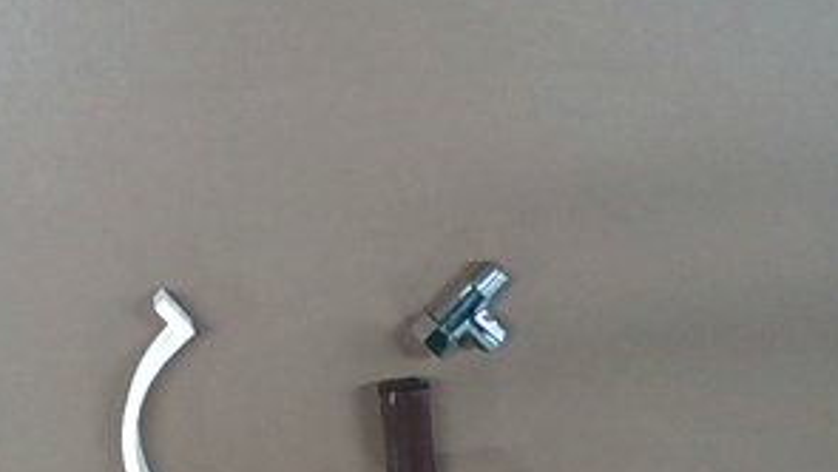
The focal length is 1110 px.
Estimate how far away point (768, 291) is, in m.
0.631
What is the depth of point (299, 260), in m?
0.614
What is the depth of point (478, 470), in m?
0.641
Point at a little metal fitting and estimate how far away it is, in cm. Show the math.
Position in the image: (464, 314)
Endpoints: (450, 292), (499, 347)
Span in the image = √((499 - 450)² + (347 - 292)²) = 74 px
Actual span ≈ 4.2 cm
Distance = focal length · actual span / span in the image = 1110 · 4.2 / 74 = 63.0 cm
